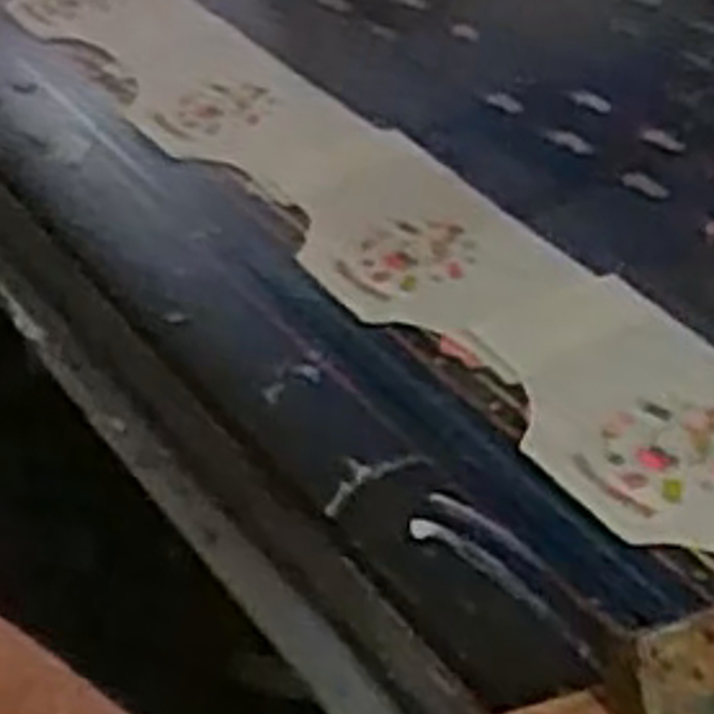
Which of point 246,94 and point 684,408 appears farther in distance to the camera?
point 246,94

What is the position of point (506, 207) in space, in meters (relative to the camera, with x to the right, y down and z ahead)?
(0.098, -0.098, 0.984)

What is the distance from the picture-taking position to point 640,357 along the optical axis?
83.1 centimetres

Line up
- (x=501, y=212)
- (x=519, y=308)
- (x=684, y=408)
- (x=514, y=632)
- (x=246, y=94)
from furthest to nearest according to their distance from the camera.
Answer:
(x=246, y=94)
(x=501, y=212)
(x=519, y=308)
(x=684, y=408)
(x=514, y=632)

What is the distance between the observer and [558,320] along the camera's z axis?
85.8 cm

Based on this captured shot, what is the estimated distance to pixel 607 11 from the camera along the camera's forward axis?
1224 millimetres

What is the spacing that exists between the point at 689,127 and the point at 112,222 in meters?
0.41

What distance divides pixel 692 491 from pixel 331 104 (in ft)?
1.61

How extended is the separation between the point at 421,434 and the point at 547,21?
538mm

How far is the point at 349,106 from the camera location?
1.13m

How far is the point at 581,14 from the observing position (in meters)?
1.22

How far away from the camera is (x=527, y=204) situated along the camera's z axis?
98.1 centimetres

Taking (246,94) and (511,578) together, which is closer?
(511,578)

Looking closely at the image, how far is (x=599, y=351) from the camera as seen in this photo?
831mm

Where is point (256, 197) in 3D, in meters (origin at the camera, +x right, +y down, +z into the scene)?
(-0.068, -0.108, 1.012)

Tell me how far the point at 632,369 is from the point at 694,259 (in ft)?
0.44

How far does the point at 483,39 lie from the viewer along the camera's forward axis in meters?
1.23

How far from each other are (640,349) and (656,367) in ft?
0.06

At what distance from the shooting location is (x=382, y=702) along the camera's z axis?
0.66 meters

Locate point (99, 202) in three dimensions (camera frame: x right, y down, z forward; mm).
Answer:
(-178, -107, 1033)

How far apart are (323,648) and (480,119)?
0.50 m

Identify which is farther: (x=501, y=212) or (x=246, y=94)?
(x=246, y=94)

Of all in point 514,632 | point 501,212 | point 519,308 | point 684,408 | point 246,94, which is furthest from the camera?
point 246,94
